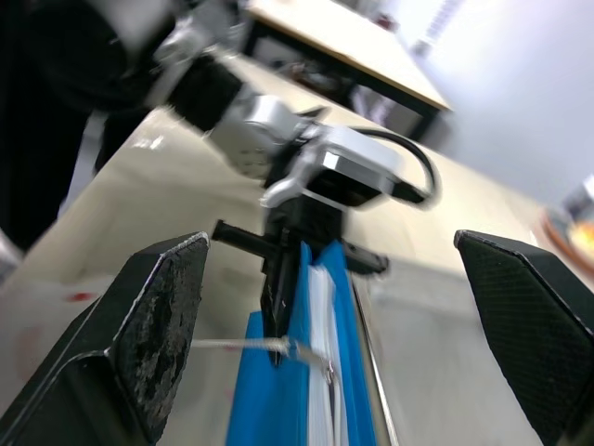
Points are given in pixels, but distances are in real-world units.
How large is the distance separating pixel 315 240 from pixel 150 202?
0.473 ft

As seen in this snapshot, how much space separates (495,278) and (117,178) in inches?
11.12

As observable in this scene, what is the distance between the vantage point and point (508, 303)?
7.7 cm

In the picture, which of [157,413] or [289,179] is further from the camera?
[289,179]

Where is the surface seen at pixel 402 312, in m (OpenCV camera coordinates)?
(0.091, 0.079, 0.311)

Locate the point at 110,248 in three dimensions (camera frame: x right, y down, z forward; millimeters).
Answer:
(-125, 19, 244)

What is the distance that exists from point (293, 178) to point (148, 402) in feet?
0.61

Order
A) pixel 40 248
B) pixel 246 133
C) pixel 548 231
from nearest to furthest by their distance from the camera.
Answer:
pixel 40 248, pixel 246 133, pixel 548 231

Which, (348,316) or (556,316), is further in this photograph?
(348,316)

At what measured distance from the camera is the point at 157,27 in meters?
0.23

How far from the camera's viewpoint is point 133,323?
0.198 ft

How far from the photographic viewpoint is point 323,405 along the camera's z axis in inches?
5.28

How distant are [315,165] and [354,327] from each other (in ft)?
0.30

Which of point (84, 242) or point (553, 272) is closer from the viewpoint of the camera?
point (553, 272)

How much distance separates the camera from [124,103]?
265 mm

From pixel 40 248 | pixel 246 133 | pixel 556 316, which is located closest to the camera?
pixel 556 316

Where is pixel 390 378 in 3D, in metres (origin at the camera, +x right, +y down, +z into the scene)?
(0.065, 0.110, 0.251)

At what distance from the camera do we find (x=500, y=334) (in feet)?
0.26

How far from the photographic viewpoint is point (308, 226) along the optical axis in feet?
0.73

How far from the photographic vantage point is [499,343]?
0.08 meters

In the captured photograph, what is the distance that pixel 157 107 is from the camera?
0.27 m

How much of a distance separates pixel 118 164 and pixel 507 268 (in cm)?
30.0

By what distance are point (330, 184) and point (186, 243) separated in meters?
0.14
